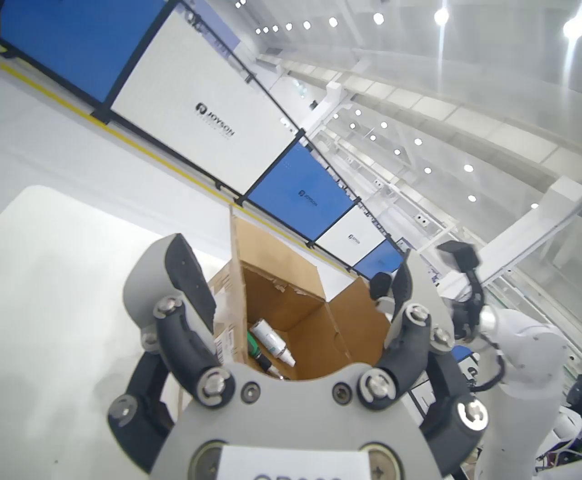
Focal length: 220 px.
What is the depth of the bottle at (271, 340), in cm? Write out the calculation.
Real size ≈ 14.4 cm
Opposite edges: (255, 323), (294, 366)
Size in pixels = √((294 - 255)² + (366 - 323)²) = 58 px
Distance = focal length · real size / size in pixels = 220 · 14.4 / 58 = 54.6 cm
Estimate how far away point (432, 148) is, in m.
6.227
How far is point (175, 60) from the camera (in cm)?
166.7
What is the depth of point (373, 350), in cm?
45.6
